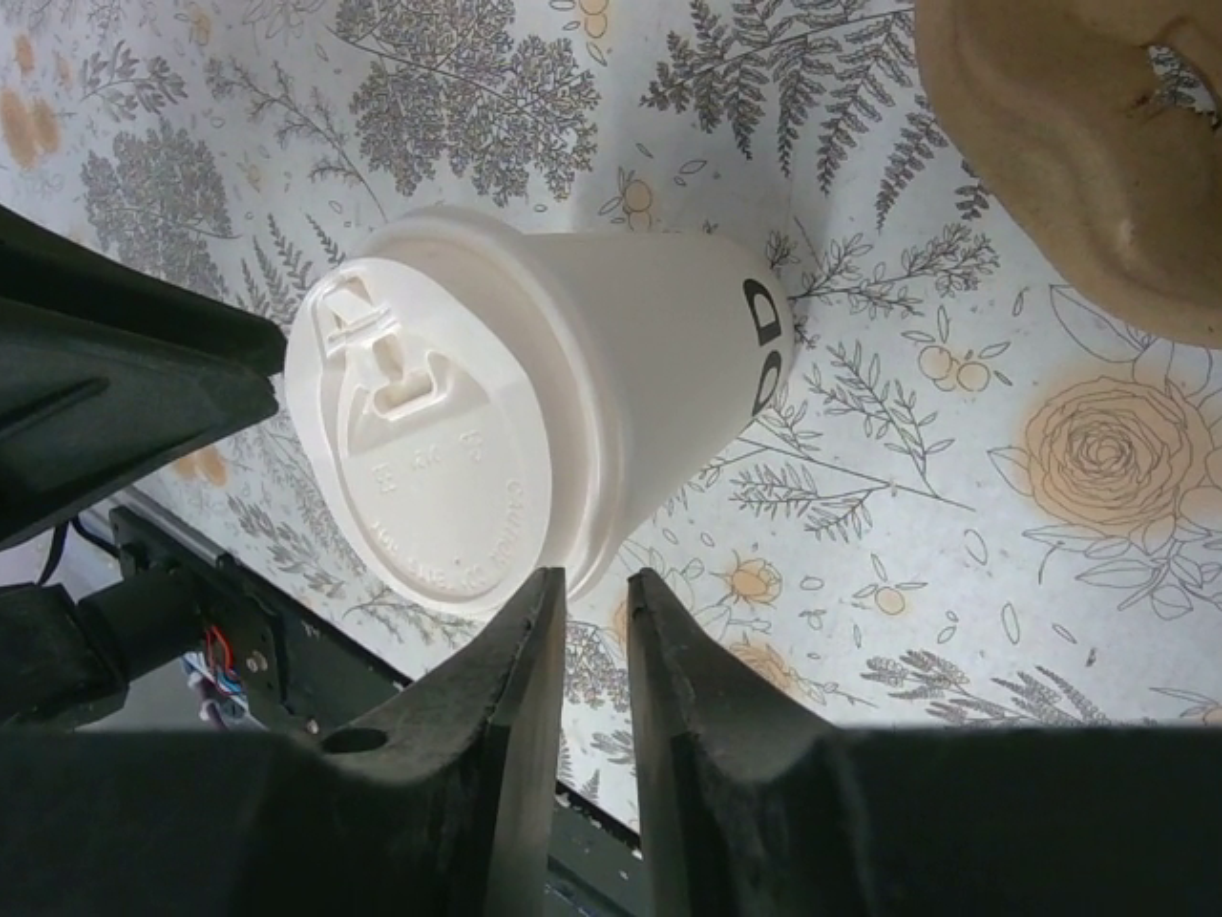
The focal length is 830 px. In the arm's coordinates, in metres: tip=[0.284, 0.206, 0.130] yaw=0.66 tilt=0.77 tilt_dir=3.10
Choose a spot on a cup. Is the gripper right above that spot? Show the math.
Cup: at (527, 373)
Going straight down, the gripper lands at: (858, 390)
Error right in the image ≈ -0.016 m
Error up in the image ≈ 0.034 m
Image right, in the arm's axes = (cos(yaw), sin(yaw)) = (cos(0.66), sin(0.66)) = (0.790, 0.613)
Image up, in the arm's axes = (-sin(yaw), cos(yaw)) = (-0.613, 0.790)
Move = error right · image right + error up · image up = -0.016 · (0.790, 0.613) + 0.034 · (-0.613, 0.790) = (-0.033, 0.017) m
Goal = tip + move = (0.284, 0.206) + (-0.033, 0.017) = (0.251, 0.223) m
Length of the move = √((-0.033)² + 0.017²) = 0.037 m
Lined up (within 0.02 m)? 0.037 ≥ 0.02, so no
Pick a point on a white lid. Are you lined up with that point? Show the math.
White lid: at (421, 425)
Going straight down, the gripper lands at: (858, 390)
Error right in the image ≈ -0.046 m
Error up in the image ≈ 0.017 m, after correcting for the viewing angle (in raw pixels, the point is below the landing spot)
Image right, in the arm's axes = (cos(yaw), sin(yaw)) = (cos(0.66), sin(0.66)) = (0.790, 0.613)
Image up, in the arm's axes = (-sin(yaw), cos(yaw)) = (-0.613, 0.790)
Move = error right · image right + error up · image up = -0.046 · (0.790, 0.613) + 0.017 · (-0.613, 0.790) = (-0.047, -0.015) m
Goal = tip + move = (0.284, 0.206) + (-0.047, -0.015) = (0.237, 0.191) m
Length of the move = √((-0.047)² + (-0.015)²) = 0.049 m
Lined up (within 0.02 m)? 0.049 ≥ 0.02, so no
